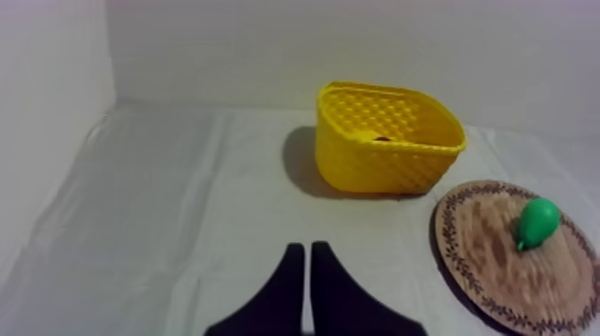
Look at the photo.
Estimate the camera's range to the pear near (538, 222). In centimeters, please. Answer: That's 42.2 centimeters.
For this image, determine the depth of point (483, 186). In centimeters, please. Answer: 54.2 centimeters, roughly.
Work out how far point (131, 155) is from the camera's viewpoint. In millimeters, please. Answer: Looks like 575 millimeters.
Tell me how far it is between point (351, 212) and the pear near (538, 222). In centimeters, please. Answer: About 29.1 centimeters apart.
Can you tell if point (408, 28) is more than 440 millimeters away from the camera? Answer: yes
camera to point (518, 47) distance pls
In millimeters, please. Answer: 628 millimeters from the camera.
